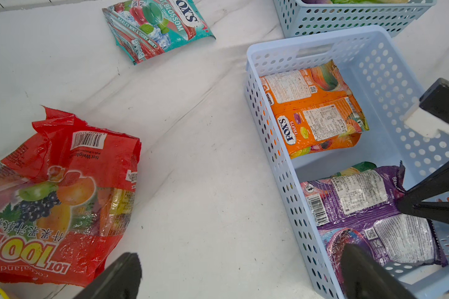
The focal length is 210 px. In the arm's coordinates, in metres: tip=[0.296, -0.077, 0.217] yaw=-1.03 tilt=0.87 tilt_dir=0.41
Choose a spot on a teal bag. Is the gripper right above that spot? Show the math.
Teal bag: at (156, 19)
Where the gripper would land: (206, 241)
Gap right in the image ≈ -0.101 m
Gap up in the image ≈ 0.329 m
Image right, in the arm's axes = (cos(yaw), sin(yaw)) = (cos(-1.03), sin(-1.03)) = (0.515, -0.857)
Image up, in the arm's axes = (-sin(yaw), cos(yaw)) = (0.857, 0.515)
Move = gap right * image right + gap up * image up = -0.101 * (0.515, -0.857) + 0.329 * (0.857, 0.515) = (0.230, 0.256) m
Target = tip + move = (0.296, -0.077) + (0.230, 0.256) = (0.526, 0.179) m
Distance to move = sqrt(0.230^2 + 0.256^2) = 0.344 m
Lined up (within 0.02 m)? 0.344 >= 0.02, so no
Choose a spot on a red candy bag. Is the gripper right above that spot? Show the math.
Red candy bag: at (50, 199)
Where the gripper would land: (206, 241)
Gap right in the image ≈ -0.165 m
Gap up in the image ≈ 0.041 m
Image right, in the arm's axes = (cos(yaw), sin(yaw)) = (cos(-1.03), sin(-1.03)) = (0.515, -0.857)
Image up, in the arm's axes = (-sin(yaw), cos(yaw)) = (0.857, 0.515)
Move = gap right * image right + gap up * image up = -0.165 * (0.515, -0.857) + 0.041 * (0.857, 0.515) = (-0.050, 0.163) m
Target = tip + move = (0.296, -0.077) + (-0.050, 0.163) = (0.246, 0.086) m
Distance to move = sqrt((-0.050)^2 + 0.163^2) = 0.170 m
Lined up (within 0.02 m)? 0.170 >= 0.02, so no
